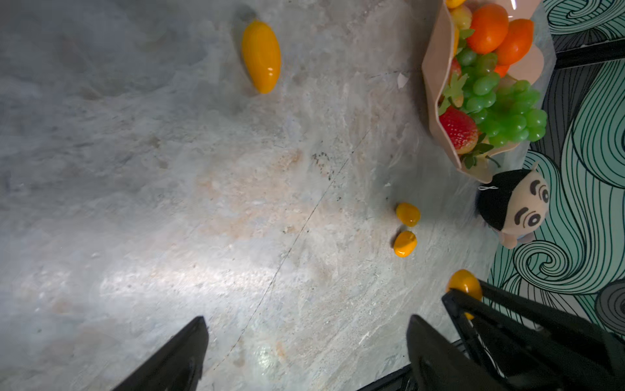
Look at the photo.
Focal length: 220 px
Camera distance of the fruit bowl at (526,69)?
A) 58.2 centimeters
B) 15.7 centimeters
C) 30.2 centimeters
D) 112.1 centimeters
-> C
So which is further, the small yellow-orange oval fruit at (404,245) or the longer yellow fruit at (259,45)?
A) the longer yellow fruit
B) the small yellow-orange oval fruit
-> B
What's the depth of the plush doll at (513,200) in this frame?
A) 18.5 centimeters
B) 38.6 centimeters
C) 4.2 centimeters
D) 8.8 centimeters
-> B
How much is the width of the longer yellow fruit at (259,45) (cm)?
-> 2.4 centimeters
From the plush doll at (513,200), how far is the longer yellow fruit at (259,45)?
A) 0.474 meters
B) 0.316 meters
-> A
